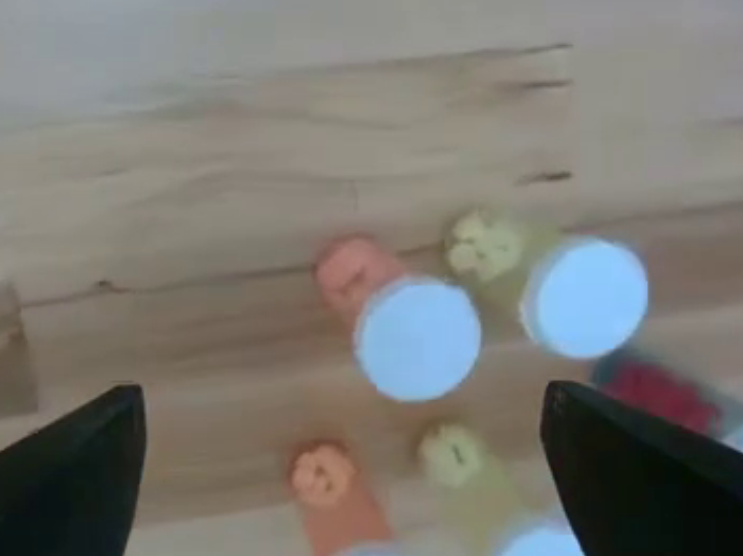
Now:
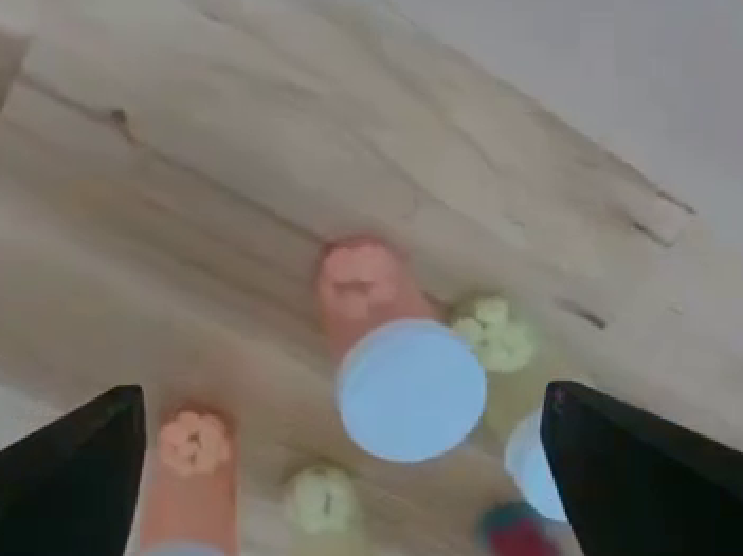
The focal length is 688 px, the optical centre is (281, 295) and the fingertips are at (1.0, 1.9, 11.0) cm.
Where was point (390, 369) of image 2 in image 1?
[390, 334]
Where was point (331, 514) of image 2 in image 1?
[465, 461]
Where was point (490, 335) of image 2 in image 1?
[480, 246]
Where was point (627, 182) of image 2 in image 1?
[497, 62]
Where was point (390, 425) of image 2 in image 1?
[419, 371]
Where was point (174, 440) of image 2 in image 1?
[307, 482]
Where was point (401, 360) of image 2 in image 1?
[392, 323]
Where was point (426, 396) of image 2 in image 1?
[429, 334]
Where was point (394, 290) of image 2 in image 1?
[379, 267]
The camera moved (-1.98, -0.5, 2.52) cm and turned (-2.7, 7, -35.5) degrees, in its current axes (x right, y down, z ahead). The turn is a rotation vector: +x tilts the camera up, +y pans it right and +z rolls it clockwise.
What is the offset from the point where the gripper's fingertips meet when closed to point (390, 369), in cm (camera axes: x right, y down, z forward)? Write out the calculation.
Same point in image 1: (390, 334)
Lens distortion: small
With the camera's turn undone = (390, 334) rotated by (2.7, -7, 35.5) degrees = (277, 334)
Parallax in x = 277 − 390 = -113 px
Pixels from centre = 277 − 281 = -4 px
Depth = (focal length × move right − pixels from centre × move ahead) / parallax = (688 × (-1.98) − (-4) × 2.52) / (-113) = (-1362.24 − (-10.08)) / (-113) = -1352.16 / (-113) = 12.0 cm
Right of the camera = (x − centre x) × depth / focal length = (390 − 281) × 12.0 / 688 = 1.9 cm
Down from the camera = (y − centre y) × depth / focal length = (369 − 295) × 12.0 / 688 = 1.3 cm
Offset = (right, down, depth) − fingertips = (1.9, 1.3, 12.0) − (1.0, 1.9, 11.0) = (0.9, -0.6, 1.0) cm
Between the fingers? maybe
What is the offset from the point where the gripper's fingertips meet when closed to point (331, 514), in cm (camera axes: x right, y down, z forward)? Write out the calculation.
Same point in image 1: (465, 461)
Lens distortion: small
With the camera's turn undone = (465, 461) rotated by (2.7, -7, 35.5) degrees = (265, 476)
Parallax in x = 265 − 331 = -66 px
Pixels from centre = 265 − 281 = -16 px
Depth = (focal length × move right − pixels from centre × move ahead) / parallax = (688 × (-1.98) − (-16) × 2.52) / (-66) = (-1362.24 − (-40.32)) / (-66) = -1321.92 / (-66) = 20.0 cm
Right of the camera = (x − centre x) × depth / focal length = (331 − 281) × 20.0 / 688 = 1.5 cm
Down from the camera = (y − centre y) × depth / focal length = (514 − 295) × 20.0 / 688 = 6.4 cm
Offset = (right, down, depth) − fingertips = (1.5, 6.4, 20.0) − (1.0, 1.9, 11.0) = (0.5, 4.5, 9.0) cm
Between the fingers? no
